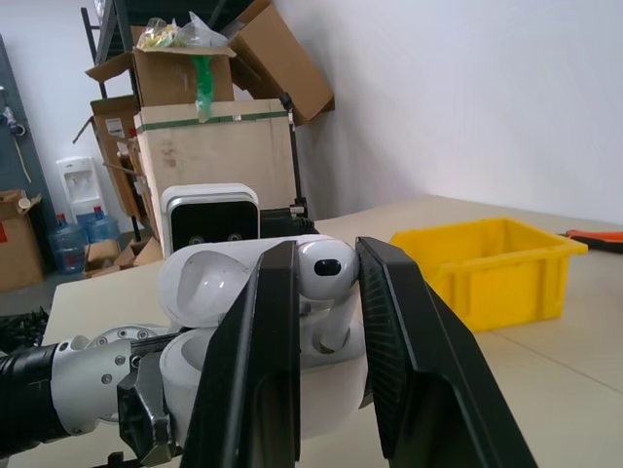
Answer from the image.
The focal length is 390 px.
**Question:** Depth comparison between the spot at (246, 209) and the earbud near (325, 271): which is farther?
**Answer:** The spot at (246, 209)

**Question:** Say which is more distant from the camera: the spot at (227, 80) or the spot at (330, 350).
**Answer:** The spot at (227, 80)

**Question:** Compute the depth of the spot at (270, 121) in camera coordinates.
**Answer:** 103.9 centimeters

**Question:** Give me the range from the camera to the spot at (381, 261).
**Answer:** 7.8 centimeters

